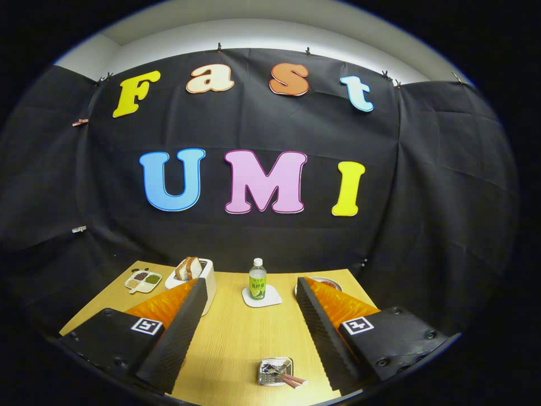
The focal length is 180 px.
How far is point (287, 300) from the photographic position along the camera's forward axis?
63.0 centimetres

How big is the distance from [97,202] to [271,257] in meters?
1.088

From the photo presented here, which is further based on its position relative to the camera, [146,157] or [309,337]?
[146,157]

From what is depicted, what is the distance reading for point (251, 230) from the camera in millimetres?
865

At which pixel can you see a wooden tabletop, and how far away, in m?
(234, 338), 0.413 m

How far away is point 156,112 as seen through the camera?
0.672 meters

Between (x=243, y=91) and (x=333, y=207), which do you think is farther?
(x=333, y=207)

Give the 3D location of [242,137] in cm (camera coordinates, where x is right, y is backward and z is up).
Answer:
(-11.7, -75.6, 32.8)

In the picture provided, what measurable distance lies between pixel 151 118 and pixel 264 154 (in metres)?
0.605

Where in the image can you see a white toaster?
[207, 275]

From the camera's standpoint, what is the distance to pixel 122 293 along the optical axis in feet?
1.709

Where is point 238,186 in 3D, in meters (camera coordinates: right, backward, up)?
(-0.143, -0.807, 0.083)

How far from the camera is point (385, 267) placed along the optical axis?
91.1 centimetres

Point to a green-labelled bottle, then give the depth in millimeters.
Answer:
(258, 279), 590 millimeters

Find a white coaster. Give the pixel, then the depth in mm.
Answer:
(272, 298), 641 mm

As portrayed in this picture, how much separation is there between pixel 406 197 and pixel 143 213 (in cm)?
145.3

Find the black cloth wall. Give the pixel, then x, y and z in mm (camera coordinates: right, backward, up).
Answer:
(251,237), at (-90, -872, -188)

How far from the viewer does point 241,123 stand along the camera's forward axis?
0.738 metres

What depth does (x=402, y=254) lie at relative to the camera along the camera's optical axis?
0.857m

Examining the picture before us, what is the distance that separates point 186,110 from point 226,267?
92.4 centimetres

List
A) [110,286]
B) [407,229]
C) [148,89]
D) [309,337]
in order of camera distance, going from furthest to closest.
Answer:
[407,229], [148,89], [110,286], [309,337]

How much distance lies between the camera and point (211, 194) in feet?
2.641

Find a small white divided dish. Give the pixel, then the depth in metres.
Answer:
(144, 281), 0.648 metres
